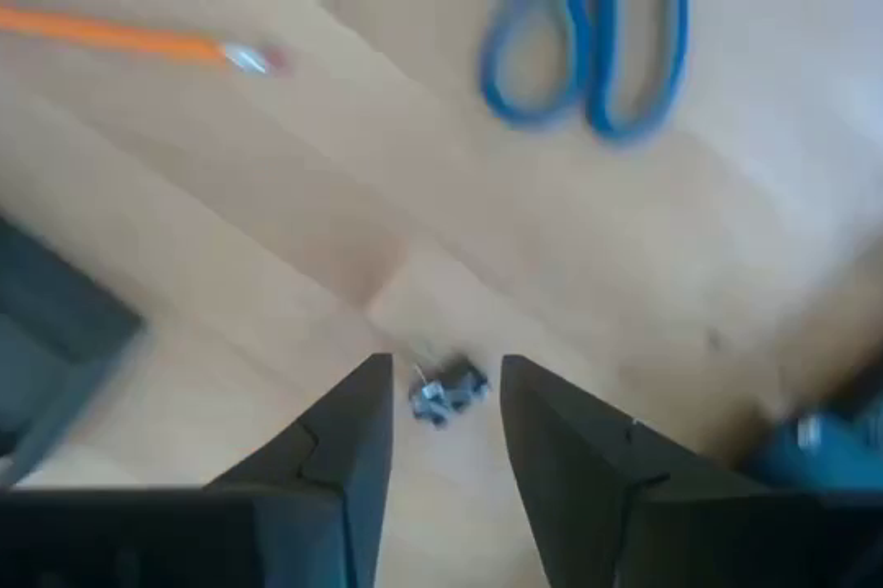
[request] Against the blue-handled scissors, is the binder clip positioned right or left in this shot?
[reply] left
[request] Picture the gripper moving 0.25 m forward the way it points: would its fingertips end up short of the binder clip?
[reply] no
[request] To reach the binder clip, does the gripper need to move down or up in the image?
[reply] down
